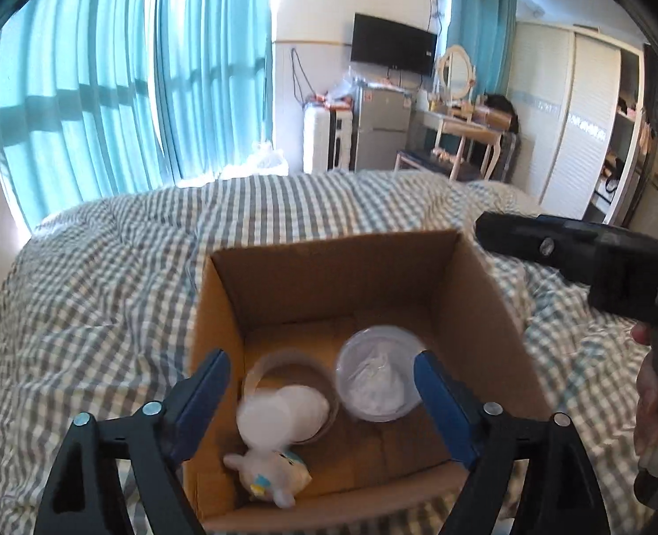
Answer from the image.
| pixel (162, 260) vs the cardboard box at pixel (332, 260) nearer | The cardboard box at pixel (332, 260). |
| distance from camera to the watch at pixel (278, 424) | No watch visible. |
| depth at pixel (382, 107) | 64.7 inches. |
| the small plush toy distance from lens | 5.3 inches. |
